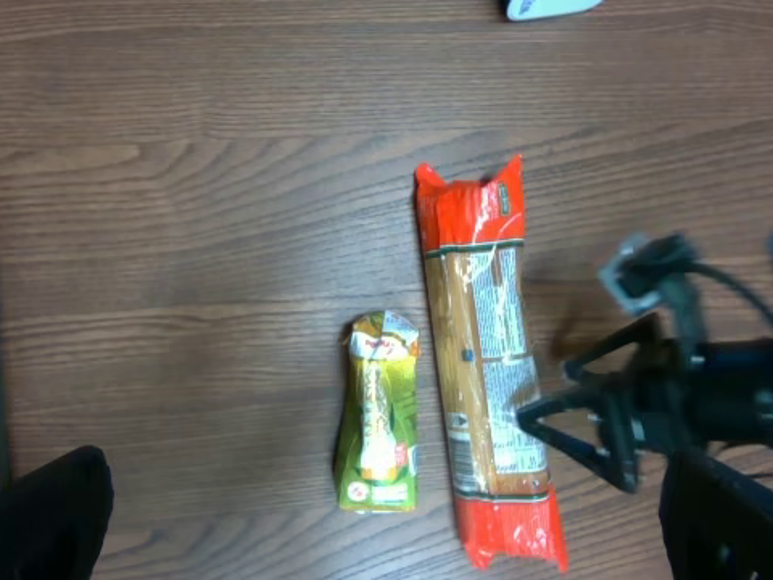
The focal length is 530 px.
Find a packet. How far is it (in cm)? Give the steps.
Location: (469, 210)
Endpoints: (438, 373), (534, 362)
Size in the image = sqrt((534 - 438)^2 + (373 - 362)^2) = 97 px
True size: about 6.9 cm
Depth = focal length * true size / size in the image = 530 * 6.9 / 97 = 37.7 cm
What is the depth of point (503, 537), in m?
0.372
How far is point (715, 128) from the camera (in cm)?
45.4
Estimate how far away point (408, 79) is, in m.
0.417
